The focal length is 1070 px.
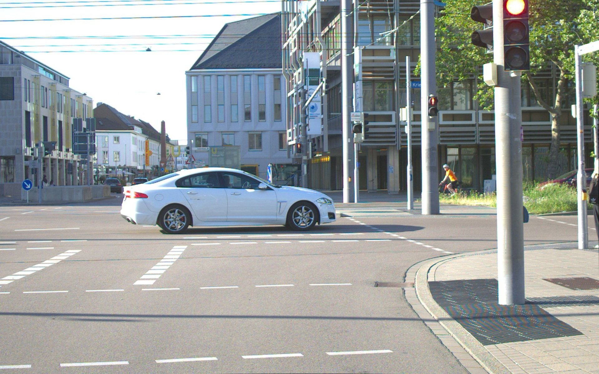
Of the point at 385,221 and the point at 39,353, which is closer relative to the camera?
the point at 39,353

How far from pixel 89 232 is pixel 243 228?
3.53m

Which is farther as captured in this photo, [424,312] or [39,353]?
[424,312]

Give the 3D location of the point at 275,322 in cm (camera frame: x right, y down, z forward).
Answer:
(-21, 136, 1049)

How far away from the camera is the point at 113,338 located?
9.43m

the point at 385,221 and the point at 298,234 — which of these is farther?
the point at 385,221

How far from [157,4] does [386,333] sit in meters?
25.8

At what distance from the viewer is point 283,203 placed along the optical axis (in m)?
24.0

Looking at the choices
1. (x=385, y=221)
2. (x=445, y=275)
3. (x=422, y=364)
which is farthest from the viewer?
(x=385, y=221)

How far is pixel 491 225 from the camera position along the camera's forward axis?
25428mm

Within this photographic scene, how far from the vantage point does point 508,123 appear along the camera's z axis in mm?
67488

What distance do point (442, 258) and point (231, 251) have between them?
384cm

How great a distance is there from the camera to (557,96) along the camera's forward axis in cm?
6764

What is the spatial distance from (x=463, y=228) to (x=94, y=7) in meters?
15.6

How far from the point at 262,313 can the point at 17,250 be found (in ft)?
31.4

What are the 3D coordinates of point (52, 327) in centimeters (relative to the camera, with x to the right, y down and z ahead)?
(-229, 134, 1000)

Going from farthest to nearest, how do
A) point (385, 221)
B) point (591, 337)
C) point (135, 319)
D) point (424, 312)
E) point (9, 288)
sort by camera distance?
point (385, 221), point (9, 288), point (424, 312), point (135, 319), point (591, 337)

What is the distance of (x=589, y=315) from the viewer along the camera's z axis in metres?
10.6

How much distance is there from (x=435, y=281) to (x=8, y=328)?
20.0ft

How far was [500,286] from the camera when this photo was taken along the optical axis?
1327cm

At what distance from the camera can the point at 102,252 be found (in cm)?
1915

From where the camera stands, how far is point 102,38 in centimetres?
3367

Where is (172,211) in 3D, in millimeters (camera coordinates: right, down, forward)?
(-2753, 623, 23577)
